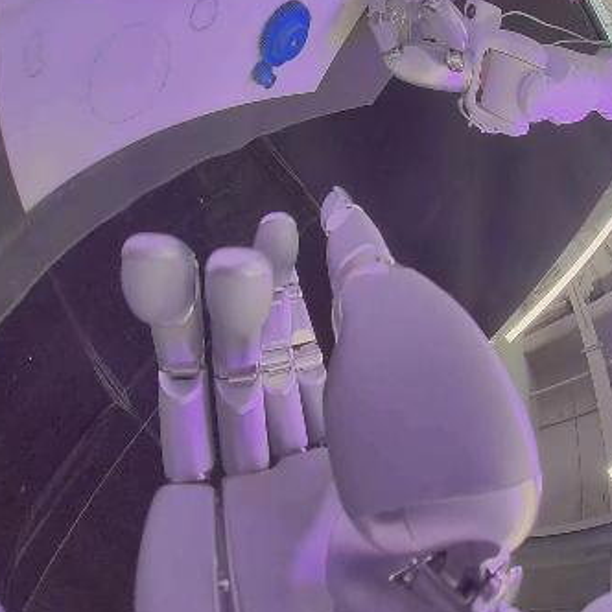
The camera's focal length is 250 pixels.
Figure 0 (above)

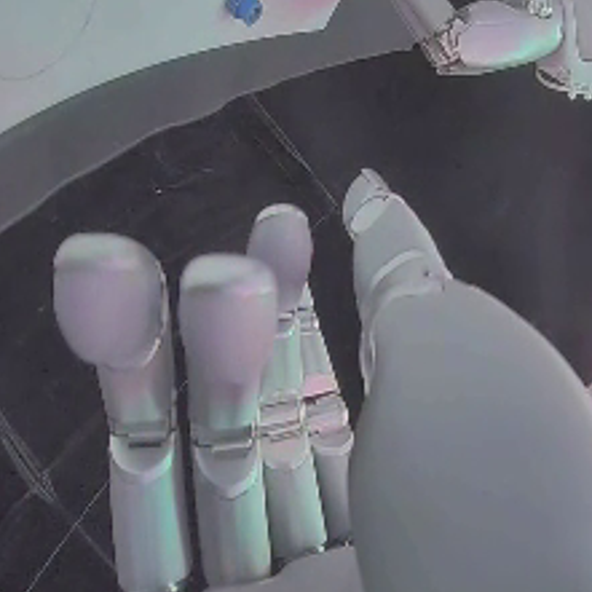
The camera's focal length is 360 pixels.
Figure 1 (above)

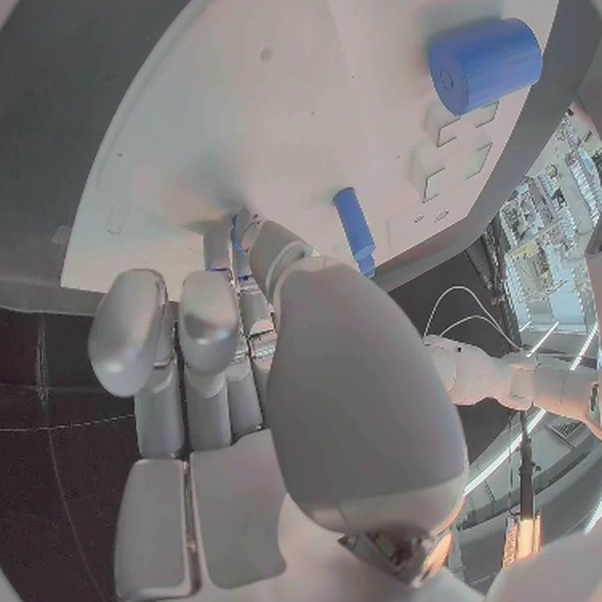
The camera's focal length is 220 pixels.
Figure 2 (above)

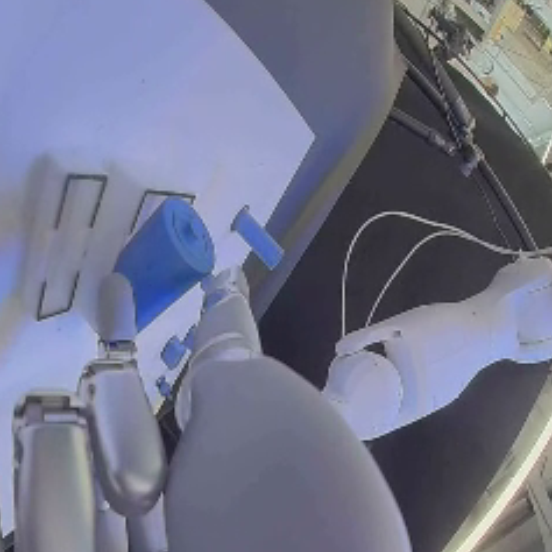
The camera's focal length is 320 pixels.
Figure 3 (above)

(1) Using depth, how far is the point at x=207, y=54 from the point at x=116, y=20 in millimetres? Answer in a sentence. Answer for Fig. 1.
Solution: distance from the point at x=207, y=54 to the point at x=116, y=20 is roughly 102 millimeters
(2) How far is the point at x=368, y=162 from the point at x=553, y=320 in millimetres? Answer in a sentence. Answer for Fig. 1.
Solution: The vector from the point at x=368, y=162 to the point at x=553, y=320 has a length of 647 millimeters.
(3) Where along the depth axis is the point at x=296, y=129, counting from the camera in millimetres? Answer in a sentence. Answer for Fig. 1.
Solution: The point at x=296, y=129 lies at roughly 838 millimeters from the camera.
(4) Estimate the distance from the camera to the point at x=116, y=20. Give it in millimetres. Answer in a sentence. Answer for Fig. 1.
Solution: The z-distance from the camera to the point at x=116, y=20 is 182 millimeters.
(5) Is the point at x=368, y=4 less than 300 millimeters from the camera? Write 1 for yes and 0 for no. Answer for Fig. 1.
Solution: 0
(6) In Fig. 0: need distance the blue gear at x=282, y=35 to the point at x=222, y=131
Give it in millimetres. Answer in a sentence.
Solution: A straight line from the blue gear at x=282, y=35 to the point at x=222, y=131 would be 119 millimeters long.
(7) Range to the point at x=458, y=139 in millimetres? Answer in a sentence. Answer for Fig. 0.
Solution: The distance from the camera to the point at x=458, y=139 is 638 millimeters.
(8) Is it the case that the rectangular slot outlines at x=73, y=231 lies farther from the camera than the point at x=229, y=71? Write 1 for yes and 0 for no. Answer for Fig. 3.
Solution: 0
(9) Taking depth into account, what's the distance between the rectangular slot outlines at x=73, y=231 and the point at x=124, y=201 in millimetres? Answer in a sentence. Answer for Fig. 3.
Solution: The rectangular slot outlines at x=73, y=231 and the point at x=124, y=201 sit about 24 millimeters from each other.
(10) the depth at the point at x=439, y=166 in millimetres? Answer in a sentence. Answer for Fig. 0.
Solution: Along the camera's viewing axis, the point at x=439, y=166 is 706 millimeters out.
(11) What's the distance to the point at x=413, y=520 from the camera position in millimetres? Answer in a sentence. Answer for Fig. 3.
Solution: The picture puts the point at x=413, y=520 at a depth of 922 millimeters.
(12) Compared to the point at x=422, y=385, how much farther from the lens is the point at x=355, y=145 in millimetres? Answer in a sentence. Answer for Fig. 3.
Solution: The extra depth of the point at x=355, y=145 over the point at x=422, y=385 is 174 millimeters.
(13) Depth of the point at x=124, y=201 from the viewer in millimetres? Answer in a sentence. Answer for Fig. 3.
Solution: The distance between the lens and the point at x=124, y=201 is 121 millimeters.
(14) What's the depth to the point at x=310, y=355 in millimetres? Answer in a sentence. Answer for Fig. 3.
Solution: Looking through the camera, the point at x=310, y=355 is about 840 millimeters away.
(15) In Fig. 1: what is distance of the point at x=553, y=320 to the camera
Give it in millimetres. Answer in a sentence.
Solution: The point at x=553, y=320 lies at roughly 863 millimeters from the camera.
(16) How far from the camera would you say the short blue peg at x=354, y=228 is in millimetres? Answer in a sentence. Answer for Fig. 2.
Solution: The picture puts the short blue peg at x=354, y=228 at a depth of 136 millimeters.
